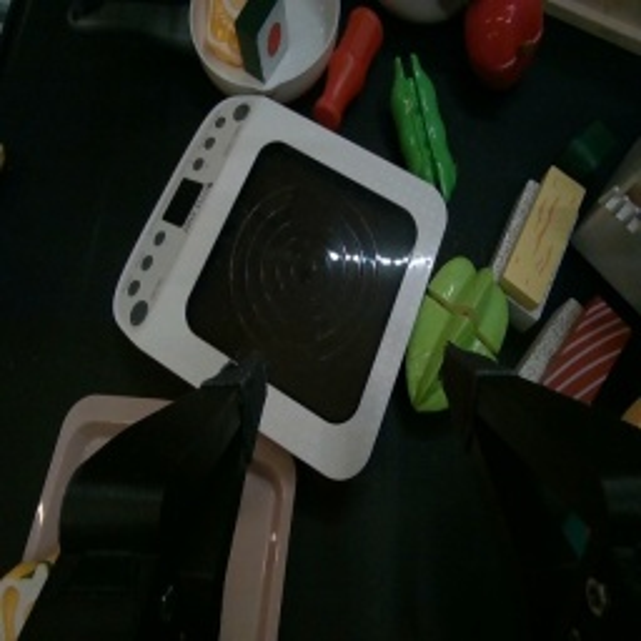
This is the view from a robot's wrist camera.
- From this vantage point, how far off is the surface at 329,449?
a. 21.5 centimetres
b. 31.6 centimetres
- a
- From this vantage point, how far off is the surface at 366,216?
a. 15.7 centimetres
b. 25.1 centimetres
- b
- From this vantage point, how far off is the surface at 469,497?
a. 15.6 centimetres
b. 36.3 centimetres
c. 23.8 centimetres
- c
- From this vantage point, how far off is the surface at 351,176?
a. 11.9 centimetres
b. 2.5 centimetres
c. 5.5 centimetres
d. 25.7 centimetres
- d
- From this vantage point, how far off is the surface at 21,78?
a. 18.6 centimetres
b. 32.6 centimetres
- b
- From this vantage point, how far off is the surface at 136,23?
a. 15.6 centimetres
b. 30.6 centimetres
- b
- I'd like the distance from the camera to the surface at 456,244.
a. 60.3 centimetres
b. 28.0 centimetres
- b
